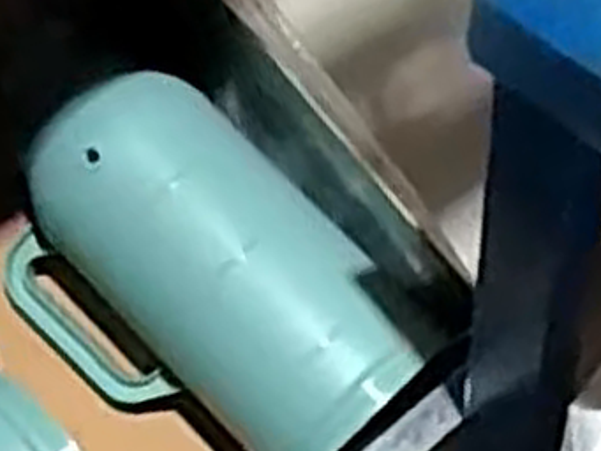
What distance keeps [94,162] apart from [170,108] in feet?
0.219

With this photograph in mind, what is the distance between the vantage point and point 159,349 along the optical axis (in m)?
0.909

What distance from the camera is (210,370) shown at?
0.897 m

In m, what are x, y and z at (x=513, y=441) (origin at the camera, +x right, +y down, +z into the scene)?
(0.139, 0.141, 0.882)

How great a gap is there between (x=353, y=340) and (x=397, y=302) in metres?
0.188

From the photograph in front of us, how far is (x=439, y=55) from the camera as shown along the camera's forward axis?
3.579 feet

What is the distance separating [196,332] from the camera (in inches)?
35.16

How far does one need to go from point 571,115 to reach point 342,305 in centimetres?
31.6

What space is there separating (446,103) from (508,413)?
351mm

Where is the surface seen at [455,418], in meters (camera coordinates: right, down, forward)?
(0.103, 0.128, 0.895)

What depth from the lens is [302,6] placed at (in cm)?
104.7

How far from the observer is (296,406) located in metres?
0.892

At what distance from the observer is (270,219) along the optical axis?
919 mm

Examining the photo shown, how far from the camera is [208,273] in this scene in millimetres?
891

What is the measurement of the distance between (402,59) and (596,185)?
408 millimetres

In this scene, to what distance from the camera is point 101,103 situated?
926mm

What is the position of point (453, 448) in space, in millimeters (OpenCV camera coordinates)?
(101, 147, 891)
